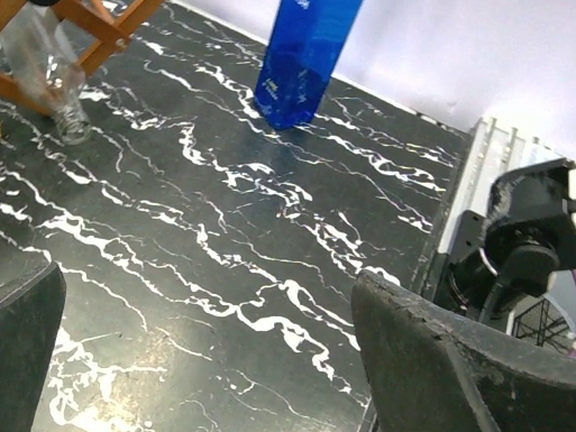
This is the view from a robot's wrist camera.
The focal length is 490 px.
Tell me which of the spot at pixel <426, 230> and the spot at pixel <72, 260> sits nearer to the lens.
Answer:
The spot at pixel <72, 260>.
Camera-wise, the spot at pixel <433, 296> or the spot at pixel <313, 387>, which is closer?
Answer:
The spot at pixel <313, 387>.
The spot at pixel <316, 423> — depth?
Answer:
Approx. 39.4 cm.
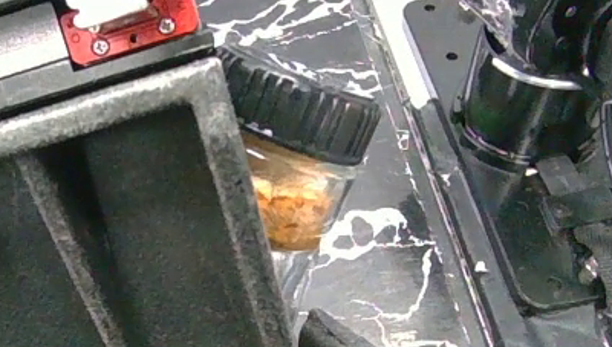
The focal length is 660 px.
Tell me which of the spot at pixel <156, 31> and the spot at pixel <598, 265> sits nearer to the lens.
Answer:
The spot at pixel <156, 31>.
Camera-wise, the spot at pixel <436, 202> or the spot at pixel <159, 156>, which is closer?
Answer:
The spot at pixel <159, 156>.
The spot at pixel <346, 25> — depth?
Answer:
Approx. 42.0 cm.
